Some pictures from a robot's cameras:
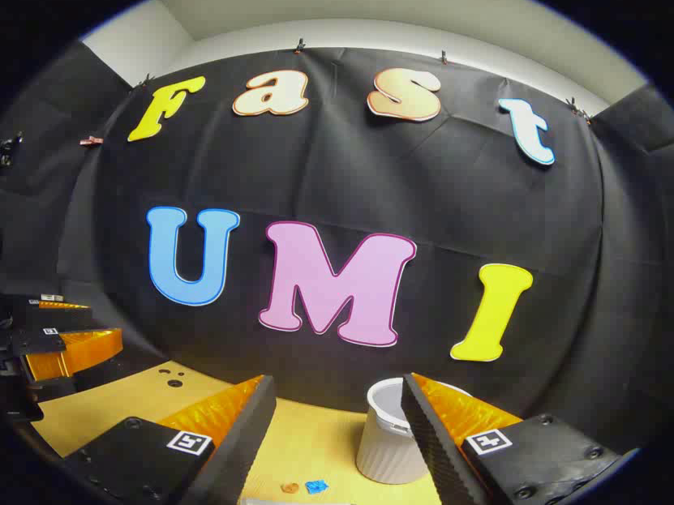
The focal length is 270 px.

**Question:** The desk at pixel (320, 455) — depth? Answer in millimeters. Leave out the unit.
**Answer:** 432

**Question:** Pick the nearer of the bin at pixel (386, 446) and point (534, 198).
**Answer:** bin at pixel (386, 446)

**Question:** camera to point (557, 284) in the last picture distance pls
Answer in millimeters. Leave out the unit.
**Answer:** 524

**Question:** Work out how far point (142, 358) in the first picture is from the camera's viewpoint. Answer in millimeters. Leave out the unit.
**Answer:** 669

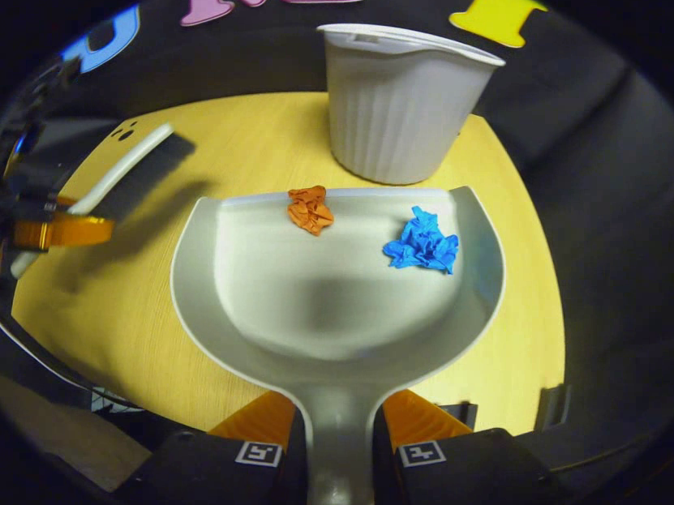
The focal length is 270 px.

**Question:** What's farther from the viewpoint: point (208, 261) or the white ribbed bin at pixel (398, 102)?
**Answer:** white ribbed bin at pixel (398, 102)

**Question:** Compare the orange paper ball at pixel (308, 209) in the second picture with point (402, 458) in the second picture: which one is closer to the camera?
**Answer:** point (402, 458) in the second picture

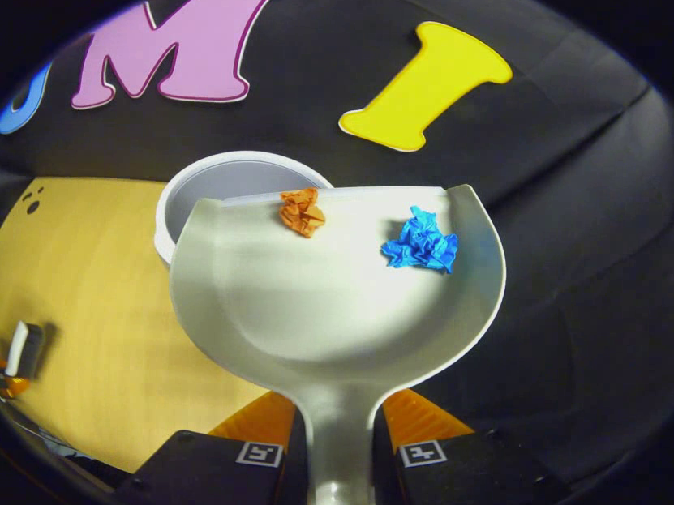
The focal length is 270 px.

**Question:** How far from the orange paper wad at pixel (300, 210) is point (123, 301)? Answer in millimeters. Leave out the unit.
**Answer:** 408

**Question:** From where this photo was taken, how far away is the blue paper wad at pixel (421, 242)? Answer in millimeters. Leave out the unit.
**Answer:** 167

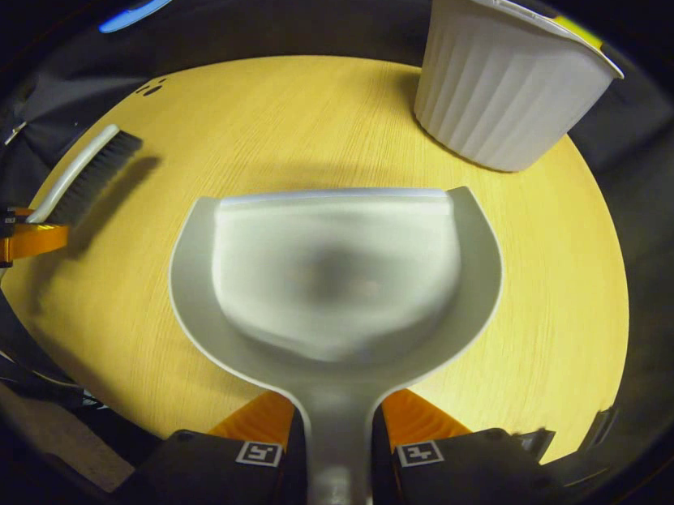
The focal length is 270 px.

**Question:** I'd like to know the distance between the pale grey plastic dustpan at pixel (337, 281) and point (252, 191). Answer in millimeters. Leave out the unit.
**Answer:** 132

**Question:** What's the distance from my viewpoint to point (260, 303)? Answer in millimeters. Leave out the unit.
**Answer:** 159

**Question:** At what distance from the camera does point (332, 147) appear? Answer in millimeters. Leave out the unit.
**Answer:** 251

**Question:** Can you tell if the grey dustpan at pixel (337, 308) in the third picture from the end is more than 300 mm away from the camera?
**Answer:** no

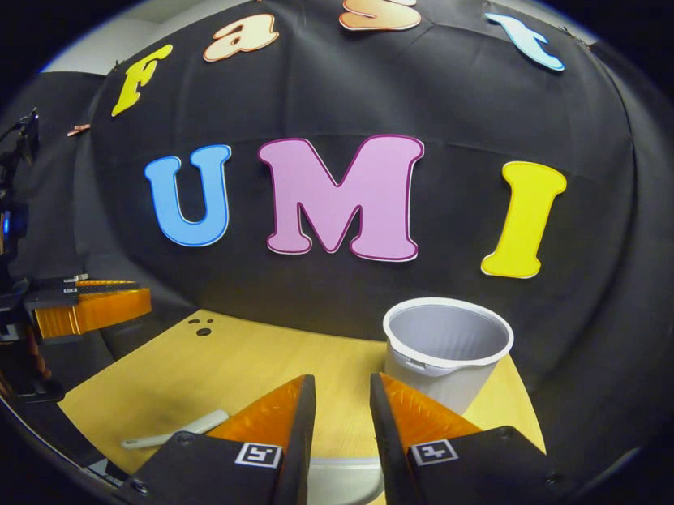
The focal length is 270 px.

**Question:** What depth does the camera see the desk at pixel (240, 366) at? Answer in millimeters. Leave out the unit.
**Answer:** 579

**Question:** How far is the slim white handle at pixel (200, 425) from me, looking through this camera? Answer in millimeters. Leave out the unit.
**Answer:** 314

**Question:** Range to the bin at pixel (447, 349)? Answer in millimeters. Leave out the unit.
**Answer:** 490

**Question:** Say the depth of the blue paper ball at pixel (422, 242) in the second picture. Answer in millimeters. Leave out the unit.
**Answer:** 170

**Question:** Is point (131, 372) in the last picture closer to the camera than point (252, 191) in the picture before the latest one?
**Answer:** no

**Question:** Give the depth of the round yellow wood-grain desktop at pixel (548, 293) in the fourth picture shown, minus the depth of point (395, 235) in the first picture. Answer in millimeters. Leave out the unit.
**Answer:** -423

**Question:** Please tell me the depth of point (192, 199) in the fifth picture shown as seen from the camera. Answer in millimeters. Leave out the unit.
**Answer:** 656

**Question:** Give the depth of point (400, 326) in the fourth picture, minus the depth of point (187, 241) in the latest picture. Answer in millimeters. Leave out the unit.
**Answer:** -566

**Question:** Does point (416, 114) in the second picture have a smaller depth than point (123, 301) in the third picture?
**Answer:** yes

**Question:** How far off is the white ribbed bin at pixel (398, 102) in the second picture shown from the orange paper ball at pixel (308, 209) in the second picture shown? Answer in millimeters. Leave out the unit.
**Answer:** 156

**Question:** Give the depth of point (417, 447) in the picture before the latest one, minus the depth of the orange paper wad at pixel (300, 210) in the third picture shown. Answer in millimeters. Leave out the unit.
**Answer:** -119

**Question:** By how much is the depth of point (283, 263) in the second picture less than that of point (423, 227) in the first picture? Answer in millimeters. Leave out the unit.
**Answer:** 420

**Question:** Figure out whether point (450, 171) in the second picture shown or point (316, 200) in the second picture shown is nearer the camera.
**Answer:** point (316, 200) in the second picture shown

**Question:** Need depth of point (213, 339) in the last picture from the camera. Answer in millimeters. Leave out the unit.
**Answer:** 702

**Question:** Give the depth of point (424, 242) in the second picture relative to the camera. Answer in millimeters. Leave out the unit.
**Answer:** 170

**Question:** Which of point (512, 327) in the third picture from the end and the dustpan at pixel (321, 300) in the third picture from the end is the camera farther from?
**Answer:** point (512, 327) in the third picture from the end

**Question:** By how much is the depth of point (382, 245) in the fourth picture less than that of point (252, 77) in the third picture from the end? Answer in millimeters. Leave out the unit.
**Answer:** 95

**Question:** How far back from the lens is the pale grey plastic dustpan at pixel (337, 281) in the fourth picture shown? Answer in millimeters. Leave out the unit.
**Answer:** 163

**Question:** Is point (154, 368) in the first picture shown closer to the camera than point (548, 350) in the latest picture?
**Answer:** no

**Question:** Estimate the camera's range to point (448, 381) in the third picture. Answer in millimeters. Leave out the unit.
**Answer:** 605

